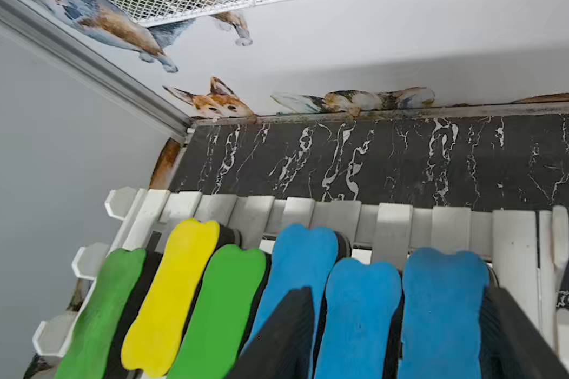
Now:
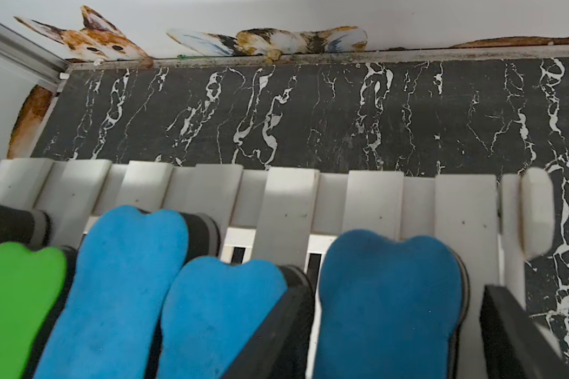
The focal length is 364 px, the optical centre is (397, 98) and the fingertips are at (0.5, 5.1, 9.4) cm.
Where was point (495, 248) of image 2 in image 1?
[533, 265]
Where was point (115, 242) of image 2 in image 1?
[295, 246]
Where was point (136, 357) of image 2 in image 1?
[312, 315]
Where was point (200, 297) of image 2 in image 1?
[347, 281]
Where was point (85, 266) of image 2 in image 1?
[277, 260]
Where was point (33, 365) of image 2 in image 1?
[253, 315]
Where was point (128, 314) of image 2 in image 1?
[306, 289]
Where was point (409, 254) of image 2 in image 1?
[457, 263]
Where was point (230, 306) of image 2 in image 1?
[366, 288]
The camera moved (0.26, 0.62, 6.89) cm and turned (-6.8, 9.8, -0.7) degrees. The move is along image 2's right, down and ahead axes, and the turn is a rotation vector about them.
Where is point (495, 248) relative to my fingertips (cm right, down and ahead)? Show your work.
Match in image 1: (533, 265)
Lens distortion: small, but non-square pixels can throw off triangulation
Depth by eye ~ 11.1 cm
Right of the camera ~ 3.0 cm
Down from the camera ~ 4.3 cm
Offset = (right, down, depth) - fingertips = (3.0, 4.3, 11.1) - (0.5, 5.1, 9.4) = (2.5, -0.8, 1.7) cm
Between the fingers? no
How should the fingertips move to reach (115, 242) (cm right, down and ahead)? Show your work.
Match in image 1: (295, 246)
Lens distortion: small
Corrected for the turn = (295, 246) rotated by (6.8, -9.8, 0.7) degrees = (228, 204)
Disparity in x = 228 - 115 = 113 px
Pixels from centre = 228 - 397 = -169 px
Depth = (focal length * move right - pixels from centre * move ahead) / disparity = (364 * 0.26 - (-169) * 6.89) / 113 = (94.64 - (-1164.41)) / 113 = 1259.05 / 113 = 11.1 cm
Right of the camera ~ -8.6 cm
Down from the camera ~ 4.1 cm
Offset = (right, down, depth) - fingertips = (-8.6, 4.1, 11.1) - (0.5, 5.1, 9.4) = (-9.1, -1.0, 1.7) cm
Between the fingers? no
